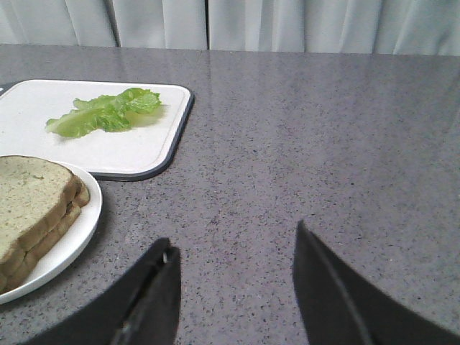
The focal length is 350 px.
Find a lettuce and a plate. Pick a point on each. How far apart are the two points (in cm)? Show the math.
Lettuce: pixel (108, 113), depth ≈ 49.7 cm
Plate: pixel (72, 244), depth ≈ 33.3 cm
Difference in the image plane ≈ 14.8 cm
Depth difference = 49.7 - 33.3 = 16.4 cm
Total distance = √(difference in the image plane² + depth difference²) = √(14.8² + 16.4²) = 22.1 cm
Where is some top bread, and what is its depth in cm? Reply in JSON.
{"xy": [44, 197], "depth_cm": 33.7}
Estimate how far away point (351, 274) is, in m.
0.086
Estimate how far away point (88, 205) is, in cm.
37.3
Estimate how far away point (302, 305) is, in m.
0.095
